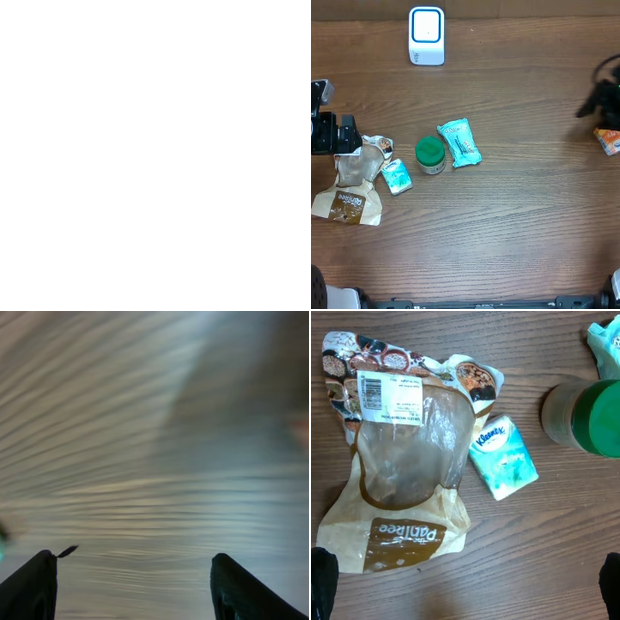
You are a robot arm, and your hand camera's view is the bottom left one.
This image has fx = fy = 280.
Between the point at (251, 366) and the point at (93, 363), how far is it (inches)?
3.5 inches

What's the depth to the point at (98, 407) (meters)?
0.175 meters

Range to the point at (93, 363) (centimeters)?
16.2 centimeters

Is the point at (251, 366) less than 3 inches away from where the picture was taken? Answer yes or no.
No

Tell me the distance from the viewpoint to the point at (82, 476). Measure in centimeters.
21.1 centimeters

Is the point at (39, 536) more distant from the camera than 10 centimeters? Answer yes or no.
Yes

